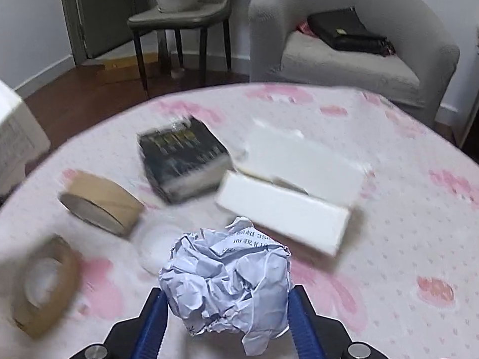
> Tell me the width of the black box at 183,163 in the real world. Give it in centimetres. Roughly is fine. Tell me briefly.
Approximately 6 cm.
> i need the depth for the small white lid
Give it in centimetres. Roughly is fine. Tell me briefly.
19 cm, roughly.
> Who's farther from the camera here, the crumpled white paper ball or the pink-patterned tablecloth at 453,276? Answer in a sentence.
That's the pink-patterned tablecloth.
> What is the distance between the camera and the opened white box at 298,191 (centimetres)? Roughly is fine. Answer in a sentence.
The camera is 17 cm from the opened white box at 298,191.
